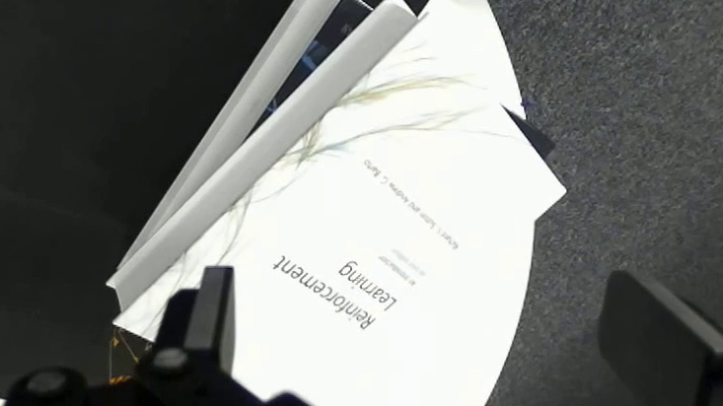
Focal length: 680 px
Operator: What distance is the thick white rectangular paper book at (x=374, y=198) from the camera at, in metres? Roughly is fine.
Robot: Approx. 0.39 metres
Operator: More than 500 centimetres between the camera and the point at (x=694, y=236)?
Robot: No
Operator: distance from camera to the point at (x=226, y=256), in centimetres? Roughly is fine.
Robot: Approx. 38 centimetres
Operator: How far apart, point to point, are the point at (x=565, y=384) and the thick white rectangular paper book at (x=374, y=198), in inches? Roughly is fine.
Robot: Approx. 84 inches
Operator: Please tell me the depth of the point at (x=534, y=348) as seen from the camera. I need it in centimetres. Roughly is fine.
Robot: Approx. 214 centimetres
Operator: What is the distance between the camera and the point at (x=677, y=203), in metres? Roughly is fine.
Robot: Approx. 2.00 metres
